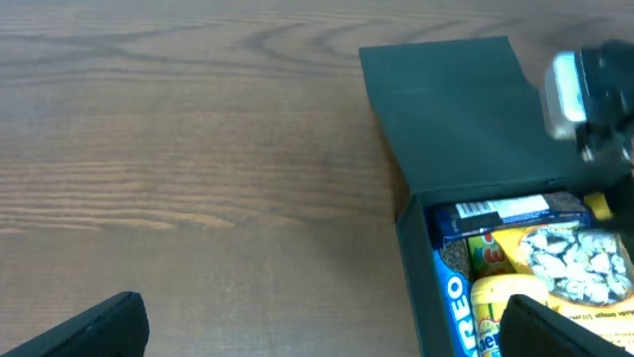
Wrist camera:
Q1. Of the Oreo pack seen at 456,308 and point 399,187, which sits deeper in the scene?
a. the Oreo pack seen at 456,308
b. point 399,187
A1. b

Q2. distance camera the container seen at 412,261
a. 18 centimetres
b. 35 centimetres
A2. b

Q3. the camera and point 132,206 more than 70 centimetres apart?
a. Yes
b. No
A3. b

